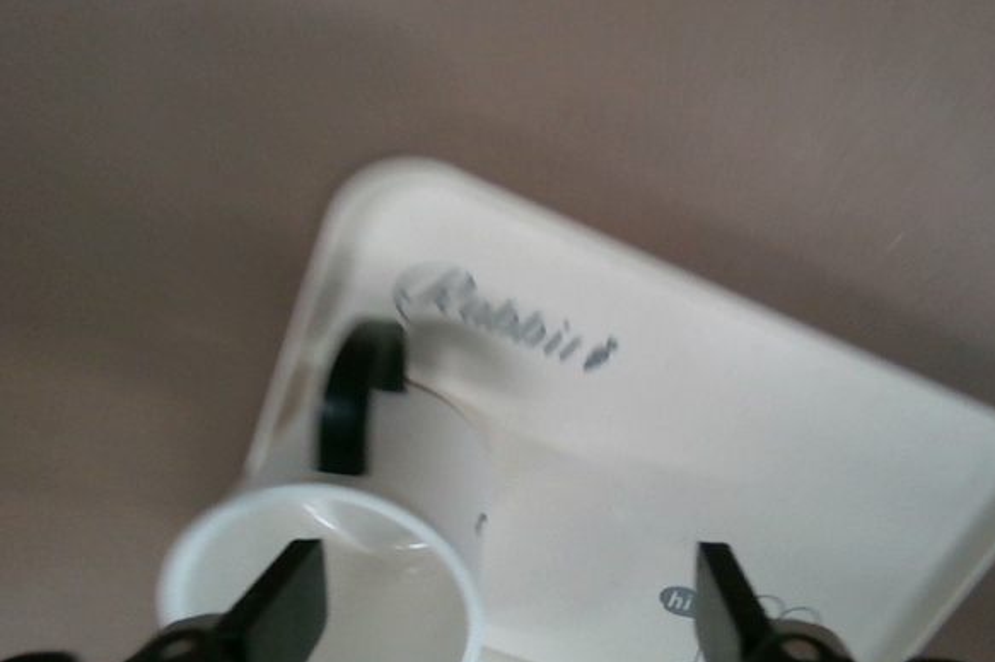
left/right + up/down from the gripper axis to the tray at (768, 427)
98 mm right and 14 mm up.
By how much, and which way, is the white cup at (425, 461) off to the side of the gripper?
31 mm left.
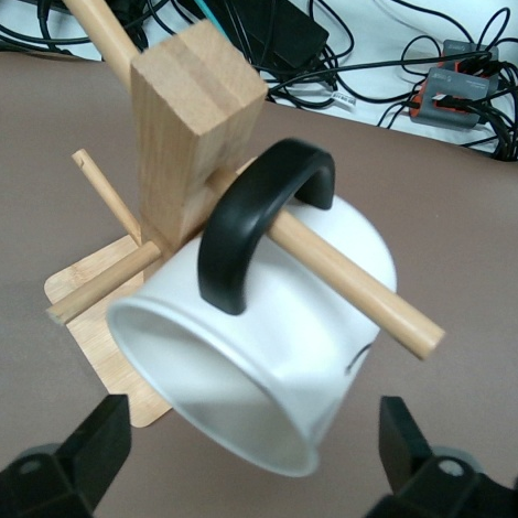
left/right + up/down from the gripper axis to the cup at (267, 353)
6 mm right and 33 mm up.
